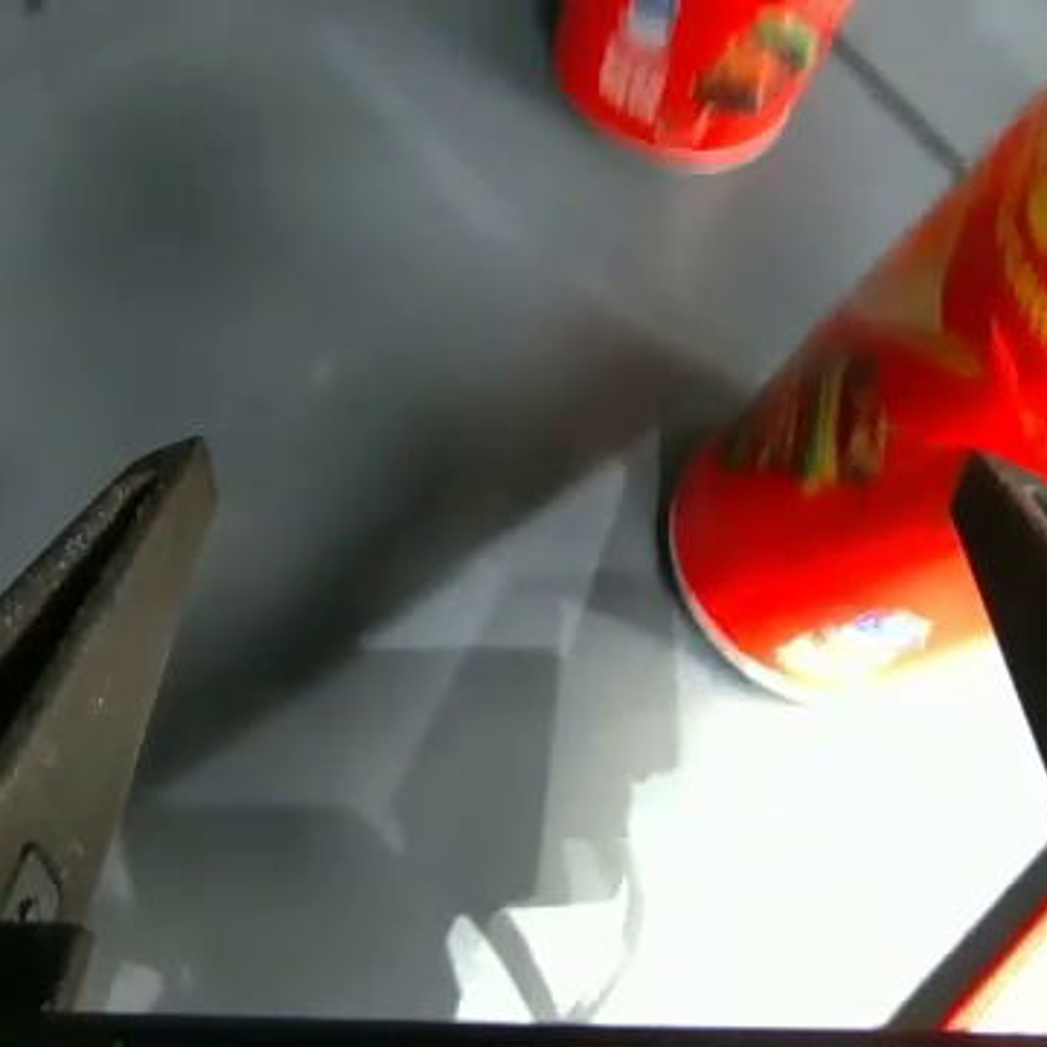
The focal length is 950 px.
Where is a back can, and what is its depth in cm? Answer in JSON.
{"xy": [696, 59], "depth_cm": 22.2}
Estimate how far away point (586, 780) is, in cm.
20.0
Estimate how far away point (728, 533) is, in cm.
19.2
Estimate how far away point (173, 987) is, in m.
0.176
